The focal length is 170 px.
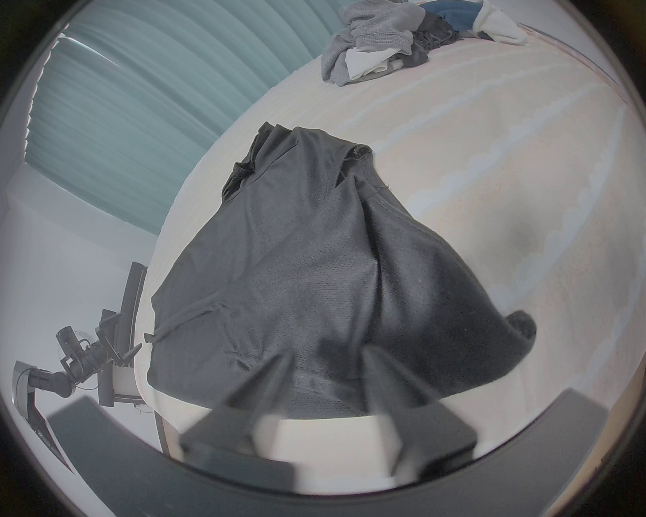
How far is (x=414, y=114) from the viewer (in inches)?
5.25

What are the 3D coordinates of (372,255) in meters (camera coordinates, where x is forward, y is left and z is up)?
(0.103, -0.030, 0.002)

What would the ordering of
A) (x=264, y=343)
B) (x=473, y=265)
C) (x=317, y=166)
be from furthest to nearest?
(x=317, y=166), (x=264, y=343), (x=473, y=265)

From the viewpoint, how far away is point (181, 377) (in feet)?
0.59

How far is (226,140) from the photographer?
64.9 cm

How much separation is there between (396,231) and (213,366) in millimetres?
216

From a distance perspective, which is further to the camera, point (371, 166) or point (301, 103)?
point (301, 103)

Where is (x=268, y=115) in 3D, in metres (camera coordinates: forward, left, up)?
(0.402, 0.155, 0.410)

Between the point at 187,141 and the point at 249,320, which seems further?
the point at 187,141

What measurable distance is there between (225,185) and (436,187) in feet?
0.99

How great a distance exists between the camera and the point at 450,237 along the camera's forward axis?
90 millimetres

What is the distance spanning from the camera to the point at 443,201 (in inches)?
3.85

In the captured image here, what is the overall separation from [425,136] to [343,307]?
0.519ft

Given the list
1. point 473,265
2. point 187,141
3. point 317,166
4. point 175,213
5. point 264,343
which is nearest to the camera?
point 473,265

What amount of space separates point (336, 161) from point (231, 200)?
20.1 cm

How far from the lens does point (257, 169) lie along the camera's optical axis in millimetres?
250

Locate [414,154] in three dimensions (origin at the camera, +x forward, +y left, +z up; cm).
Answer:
(12.0, -7.6, 8.6)

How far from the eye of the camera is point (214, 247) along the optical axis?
0.23 m

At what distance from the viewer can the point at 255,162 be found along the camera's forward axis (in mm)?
252

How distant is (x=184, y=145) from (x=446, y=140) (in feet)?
6.04

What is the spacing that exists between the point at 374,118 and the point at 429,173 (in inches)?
4.31

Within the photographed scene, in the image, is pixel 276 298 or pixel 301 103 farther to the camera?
pixel 301 103

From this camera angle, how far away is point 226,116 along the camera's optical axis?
40.11 inches
